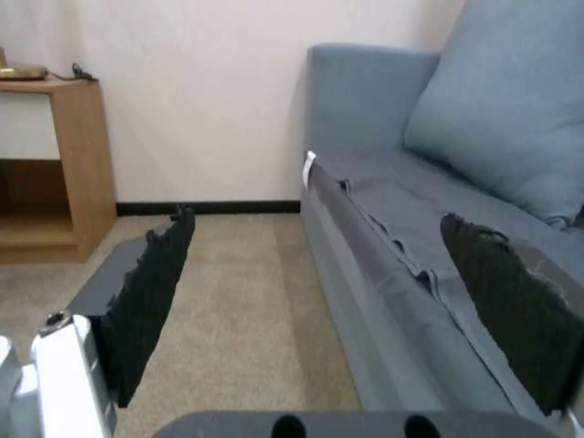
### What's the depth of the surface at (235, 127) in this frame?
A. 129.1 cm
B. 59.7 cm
A

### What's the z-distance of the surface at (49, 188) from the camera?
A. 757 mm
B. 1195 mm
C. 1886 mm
B

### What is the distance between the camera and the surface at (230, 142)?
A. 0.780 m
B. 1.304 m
B

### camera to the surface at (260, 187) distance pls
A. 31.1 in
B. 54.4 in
B

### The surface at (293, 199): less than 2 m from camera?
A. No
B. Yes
B

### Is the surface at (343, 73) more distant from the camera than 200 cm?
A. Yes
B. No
B

